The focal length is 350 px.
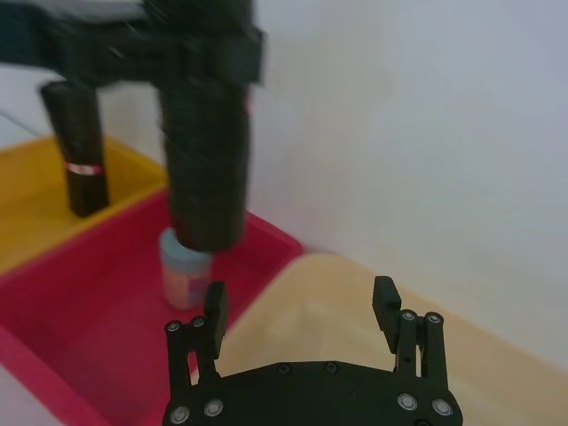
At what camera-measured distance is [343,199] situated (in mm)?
337

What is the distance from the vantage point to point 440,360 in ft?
0.418

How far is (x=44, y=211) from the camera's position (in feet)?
1.356

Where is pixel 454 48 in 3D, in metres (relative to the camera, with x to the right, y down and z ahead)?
(0.113, -0.110, 0.231)

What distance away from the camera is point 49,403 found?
21.6cm

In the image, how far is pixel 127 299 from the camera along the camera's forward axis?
35.3cm

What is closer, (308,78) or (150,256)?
(308,78)

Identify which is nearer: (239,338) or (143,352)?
(239,338)

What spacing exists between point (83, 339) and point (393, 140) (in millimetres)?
325

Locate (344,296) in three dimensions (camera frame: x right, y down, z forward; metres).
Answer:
(0.063, 0.090, 0.374)

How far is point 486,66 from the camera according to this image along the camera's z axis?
226mm

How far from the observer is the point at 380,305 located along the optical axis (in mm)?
160

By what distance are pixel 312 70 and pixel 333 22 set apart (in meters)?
0.040

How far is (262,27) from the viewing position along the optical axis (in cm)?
29.8

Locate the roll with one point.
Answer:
[206, 151]

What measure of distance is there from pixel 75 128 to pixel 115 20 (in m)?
0.276

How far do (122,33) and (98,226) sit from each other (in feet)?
0.854

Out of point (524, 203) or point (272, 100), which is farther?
point (272, 100)
